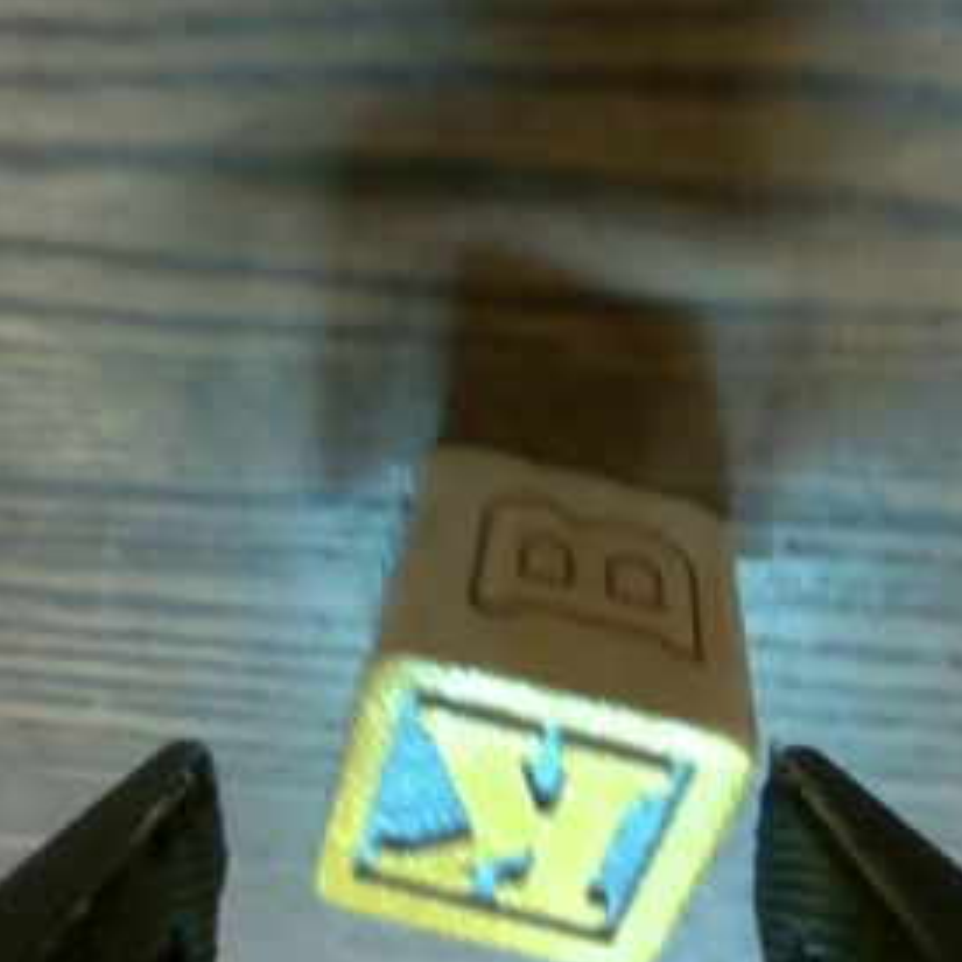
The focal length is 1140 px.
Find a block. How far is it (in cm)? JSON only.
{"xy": [550, 750], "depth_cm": 8.6}
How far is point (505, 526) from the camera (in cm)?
10.0
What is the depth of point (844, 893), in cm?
7.3
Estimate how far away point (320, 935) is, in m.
0.146
